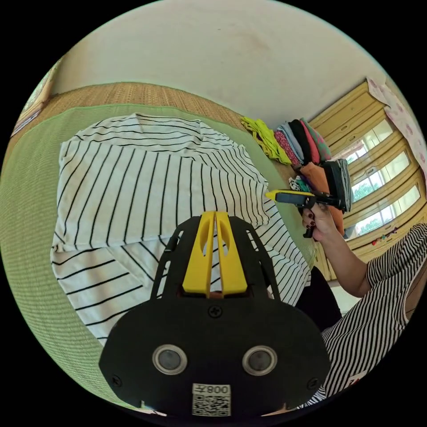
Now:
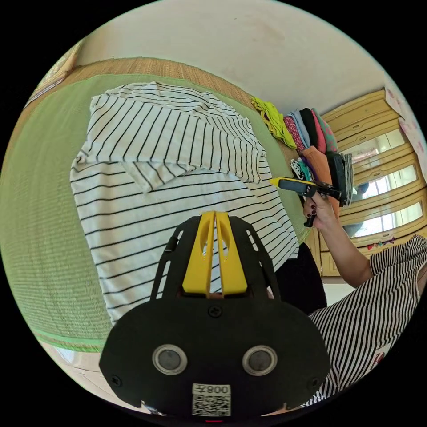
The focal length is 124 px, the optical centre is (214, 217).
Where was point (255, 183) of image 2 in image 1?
[264, 225]
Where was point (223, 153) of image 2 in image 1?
[227, 201]
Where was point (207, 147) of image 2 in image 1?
[209, 199]
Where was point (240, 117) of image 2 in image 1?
[235, 145]
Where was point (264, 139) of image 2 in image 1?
[262, 164]
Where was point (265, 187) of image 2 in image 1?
[274, 226]
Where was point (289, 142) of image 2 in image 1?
[284, 159]
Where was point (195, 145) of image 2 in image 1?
[194, 200]
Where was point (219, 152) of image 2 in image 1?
[223, 202]
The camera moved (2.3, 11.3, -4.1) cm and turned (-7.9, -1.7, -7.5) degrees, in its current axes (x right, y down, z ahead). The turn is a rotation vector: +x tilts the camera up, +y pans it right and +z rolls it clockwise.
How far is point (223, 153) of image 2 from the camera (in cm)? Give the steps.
Match in image 1: (227, 201)
Lens distortion: too large to triangulate
Depth ≈ 33.1 cm
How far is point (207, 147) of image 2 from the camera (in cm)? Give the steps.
Match in image 1: (209, 199)
Lens distortion: too large to triangulate
Depth ≈ 30.6 cm
